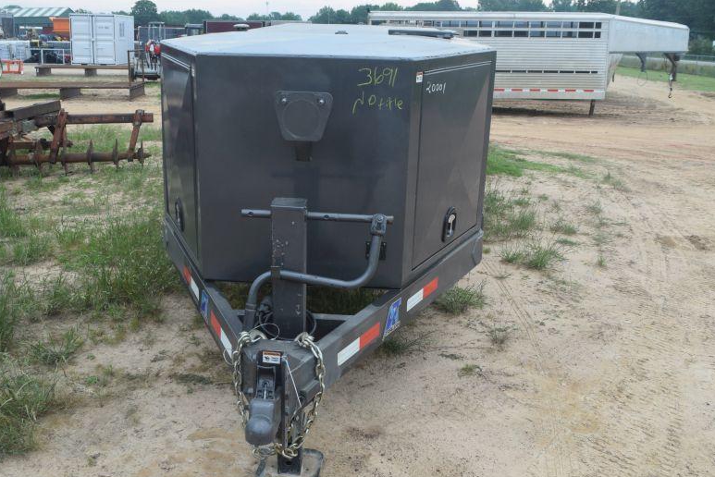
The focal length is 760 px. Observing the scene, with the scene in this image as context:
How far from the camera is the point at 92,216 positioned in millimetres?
8172

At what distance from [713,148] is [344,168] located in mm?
13572

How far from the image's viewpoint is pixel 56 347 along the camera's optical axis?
4936 mm

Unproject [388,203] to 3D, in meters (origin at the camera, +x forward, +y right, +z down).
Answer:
(3.86, 0.16, -0.17)

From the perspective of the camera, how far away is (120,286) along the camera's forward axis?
5.75 meters

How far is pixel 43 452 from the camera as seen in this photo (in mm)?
3837

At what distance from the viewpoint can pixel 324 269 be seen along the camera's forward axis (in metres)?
3.97

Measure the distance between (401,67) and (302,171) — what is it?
0.69 metres

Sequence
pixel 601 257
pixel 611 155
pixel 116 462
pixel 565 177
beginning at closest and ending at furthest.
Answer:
pixel 116 462, pixel 601 257, pixel 565 177, pixel 611 155

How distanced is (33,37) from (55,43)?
151 inches

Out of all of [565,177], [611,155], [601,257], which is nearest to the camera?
[601,257]

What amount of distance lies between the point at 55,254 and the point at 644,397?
16.4 ft

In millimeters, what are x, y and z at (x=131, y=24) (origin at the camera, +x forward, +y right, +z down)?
(30292, -9031, -8566)

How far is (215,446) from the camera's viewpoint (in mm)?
3983

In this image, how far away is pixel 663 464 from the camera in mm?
4062

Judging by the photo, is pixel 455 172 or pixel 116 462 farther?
pixel 455 172

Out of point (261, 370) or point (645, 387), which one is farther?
point (645, 387)

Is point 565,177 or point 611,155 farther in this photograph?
point 611,155

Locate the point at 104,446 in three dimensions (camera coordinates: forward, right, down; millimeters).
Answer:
(3927, -1332, 1097)

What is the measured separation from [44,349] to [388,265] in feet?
7.83

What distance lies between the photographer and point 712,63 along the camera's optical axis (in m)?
41.5

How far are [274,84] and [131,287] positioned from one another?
8.92 ft

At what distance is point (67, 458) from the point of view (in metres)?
3.79
